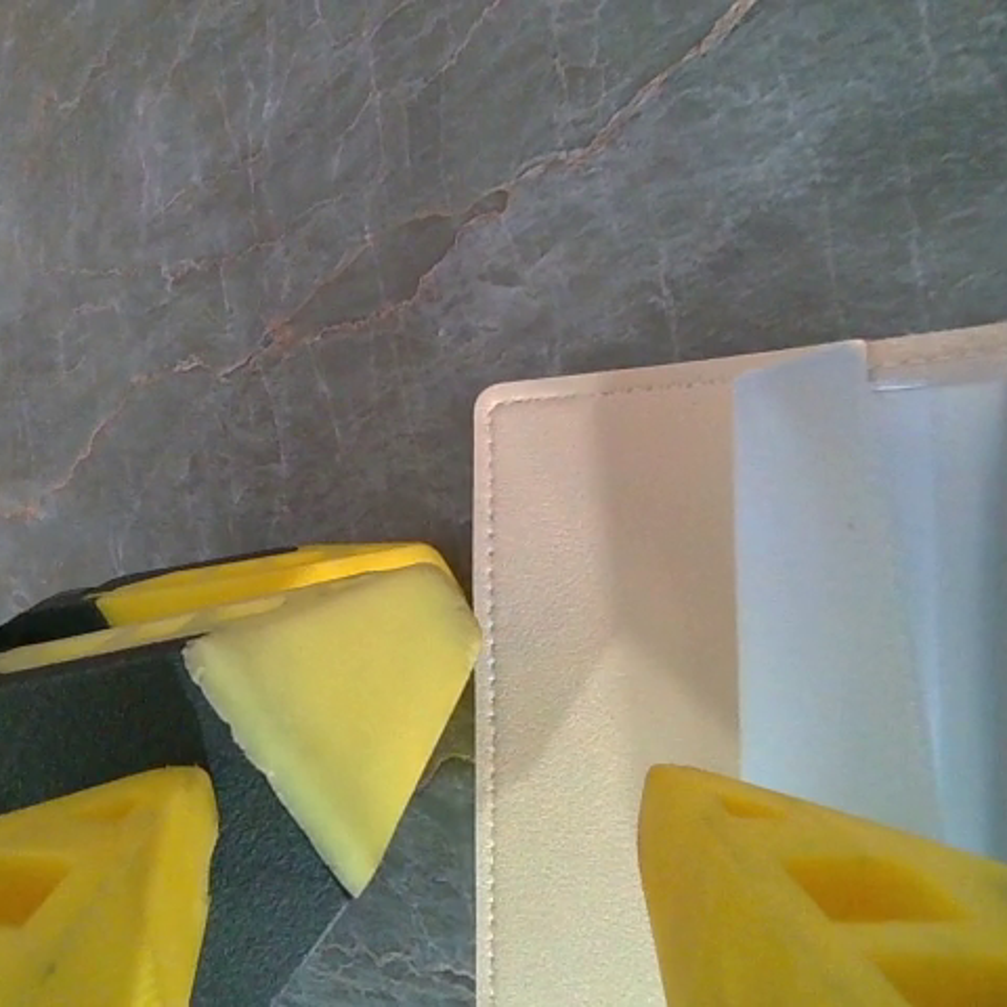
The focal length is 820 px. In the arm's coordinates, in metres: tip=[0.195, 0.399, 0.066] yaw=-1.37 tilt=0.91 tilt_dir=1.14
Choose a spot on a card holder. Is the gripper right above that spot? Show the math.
Card holder: pixel (605, 693)
Where the gripper would land: (623, 740)
Error right in the image ≈ -0.003 m
Error up in the image ≈ 0.006 m
Image right, in the arm's axes = (cos(yaw), sin(yaw)) = (cos(-1.37), sin(-1.37)) = (0.199, -0.980)
Image up, in the arm's axes = (-sin(yaw), cos(yaw)) = (0.980, 0.199)
Move = error right × image right + error up × image up = -0.003 × (0.199, -0.980) + 0.006 × (0.980, 0.199) = (0.005, 0.004) m
New position = tip + move = (0.195, 0.399) + (0.005, 0.004) = (0.200, 0.403) m
Distance to move = √(0.005² + 0.004²) = 0.006 m
Lined up (within 0.02 m)? 0.006 < 0.02, so yes
